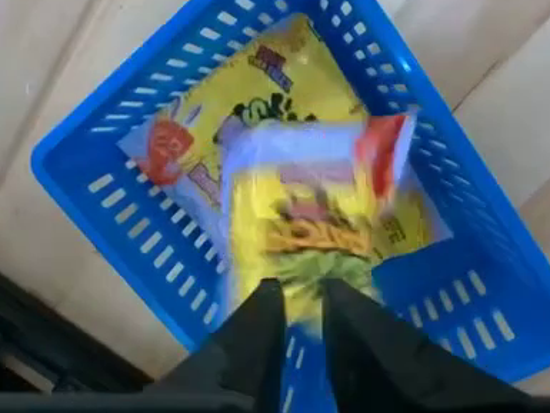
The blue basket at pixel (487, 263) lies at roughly 7.3 inches from the camera.
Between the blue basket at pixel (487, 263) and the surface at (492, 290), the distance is 0.5 inches.
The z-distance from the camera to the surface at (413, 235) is 7.3 inches.
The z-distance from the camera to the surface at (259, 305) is 3.5 inches.
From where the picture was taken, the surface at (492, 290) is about 6.9 inches away.
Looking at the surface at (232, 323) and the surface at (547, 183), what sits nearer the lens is the surface at (232, 323).
